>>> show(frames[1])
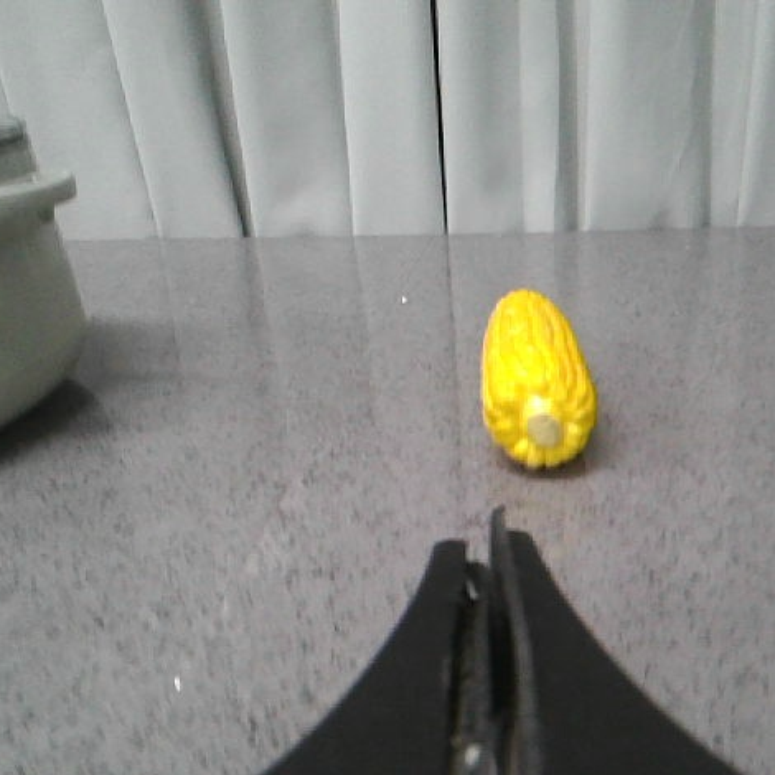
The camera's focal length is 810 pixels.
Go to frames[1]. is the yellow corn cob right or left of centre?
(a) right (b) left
a
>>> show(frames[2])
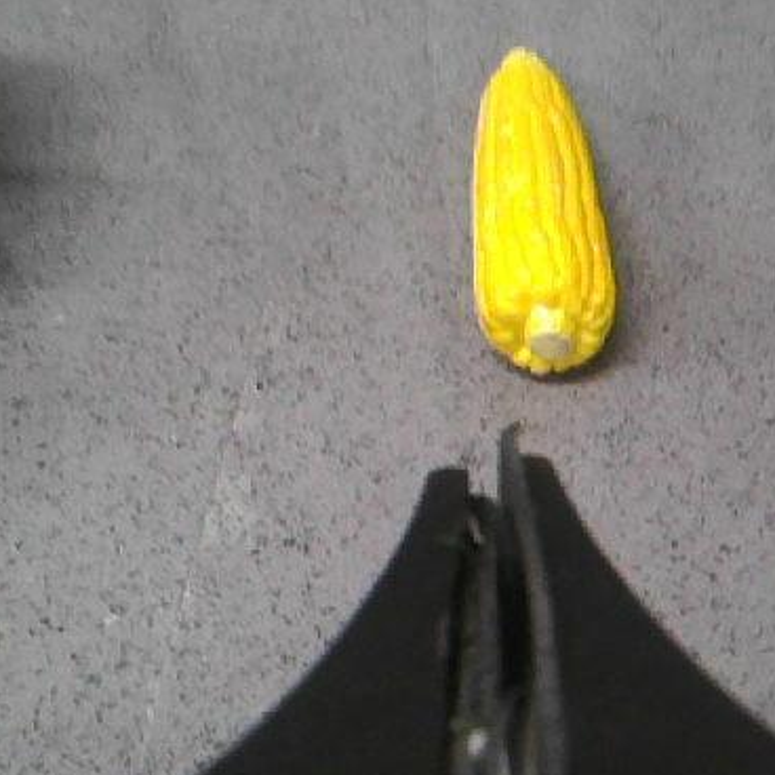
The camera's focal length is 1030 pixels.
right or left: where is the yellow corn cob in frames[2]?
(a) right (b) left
a
